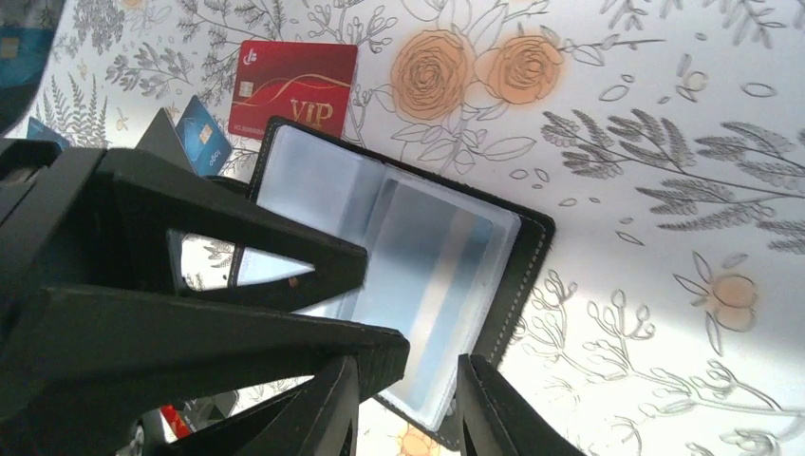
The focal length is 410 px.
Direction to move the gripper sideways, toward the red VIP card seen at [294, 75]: left.
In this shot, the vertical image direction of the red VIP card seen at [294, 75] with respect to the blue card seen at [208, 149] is up.
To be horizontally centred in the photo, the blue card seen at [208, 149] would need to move right.
